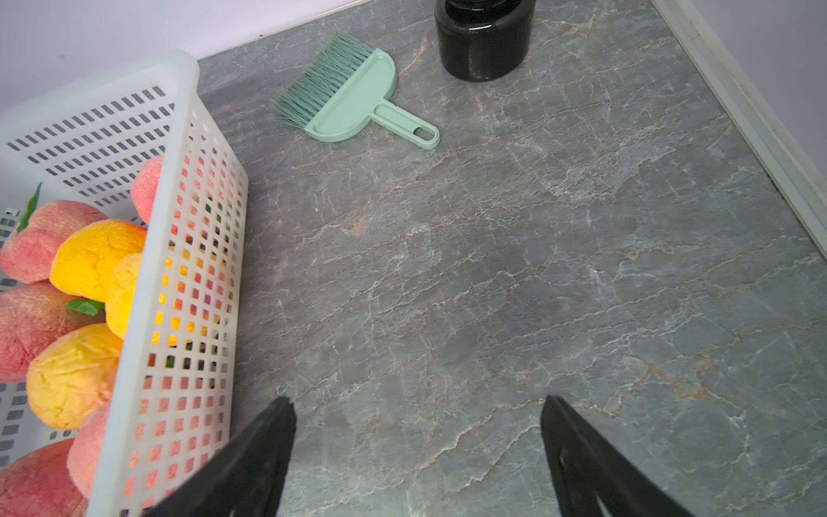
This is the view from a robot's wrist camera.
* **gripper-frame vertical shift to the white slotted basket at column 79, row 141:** 2.1 in up
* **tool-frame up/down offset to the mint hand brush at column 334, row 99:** 3.3 in up
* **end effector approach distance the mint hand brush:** 11.0 in
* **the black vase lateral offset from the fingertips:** 2.2 in to the right
